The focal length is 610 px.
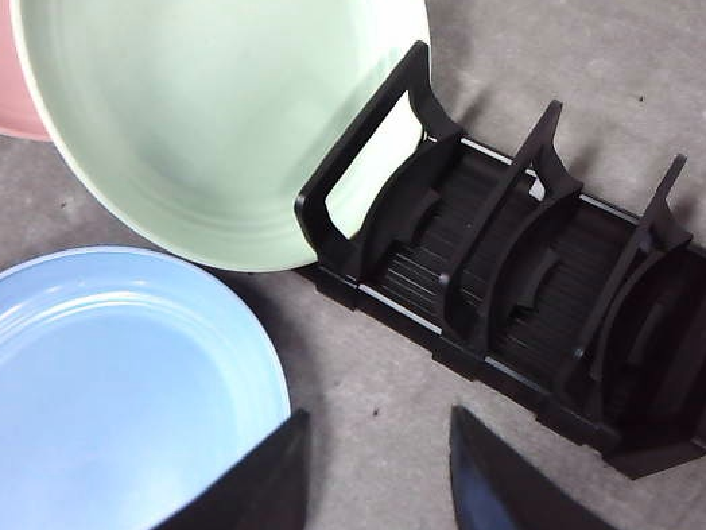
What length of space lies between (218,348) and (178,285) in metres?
0.038

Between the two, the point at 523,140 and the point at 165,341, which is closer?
the point at 165,341

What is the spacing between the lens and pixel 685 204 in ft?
1.067

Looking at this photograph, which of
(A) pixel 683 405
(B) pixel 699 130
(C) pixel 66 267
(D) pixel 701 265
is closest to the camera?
(A) pixel 683 405

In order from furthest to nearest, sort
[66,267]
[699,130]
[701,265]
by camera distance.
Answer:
[699,130]
[66,267]
[701,265]

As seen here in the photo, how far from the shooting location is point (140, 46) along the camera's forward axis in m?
0.263

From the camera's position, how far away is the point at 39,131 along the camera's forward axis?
32.2 cm

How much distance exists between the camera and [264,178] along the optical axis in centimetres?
30.4

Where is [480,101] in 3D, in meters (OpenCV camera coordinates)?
(0.076, -0.098, 0.365)

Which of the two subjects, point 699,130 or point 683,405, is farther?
point 699,130

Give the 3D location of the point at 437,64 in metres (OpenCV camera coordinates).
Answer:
(0.052, -0.125, 0.380)

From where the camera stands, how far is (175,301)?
1.036ft

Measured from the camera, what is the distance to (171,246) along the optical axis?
254 millimetres

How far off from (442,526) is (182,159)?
201 millimetres

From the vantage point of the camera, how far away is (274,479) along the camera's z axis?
0.301 feet

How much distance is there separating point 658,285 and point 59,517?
302 mm

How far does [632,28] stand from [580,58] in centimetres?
4.2

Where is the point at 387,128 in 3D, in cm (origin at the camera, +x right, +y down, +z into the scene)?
(1.9, -7.4, 33.3)

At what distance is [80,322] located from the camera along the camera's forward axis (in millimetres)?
322

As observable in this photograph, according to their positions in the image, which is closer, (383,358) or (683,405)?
(683,405)

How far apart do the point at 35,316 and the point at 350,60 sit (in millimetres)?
211

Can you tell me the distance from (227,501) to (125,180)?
0.191 metres

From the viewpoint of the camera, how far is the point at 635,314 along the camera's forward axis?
0.283 m
